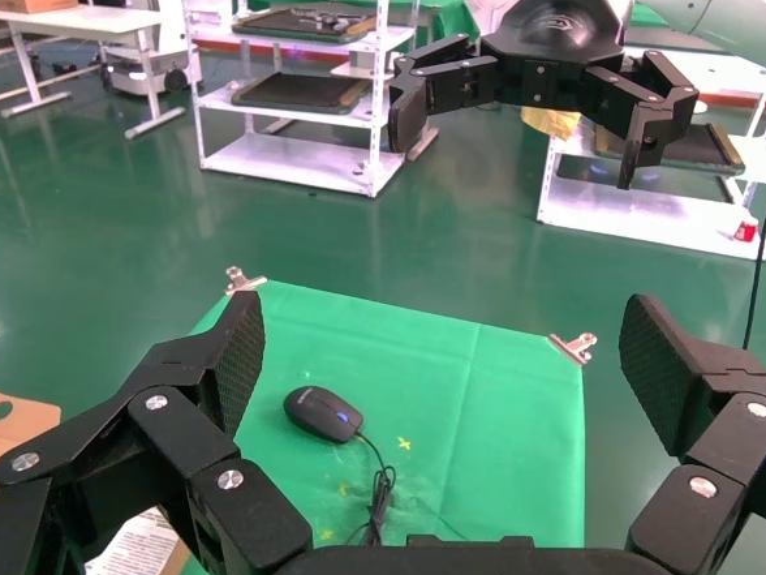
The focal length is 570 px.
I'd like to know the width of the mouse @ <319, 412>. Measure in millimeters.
56 millimeters, roughly.
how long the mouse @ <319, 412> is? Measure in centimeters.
Looks like 10.5 centimeters.
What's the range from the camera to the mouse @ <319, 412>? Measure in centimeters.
It's roughly 73.1 centimeters from the lens.
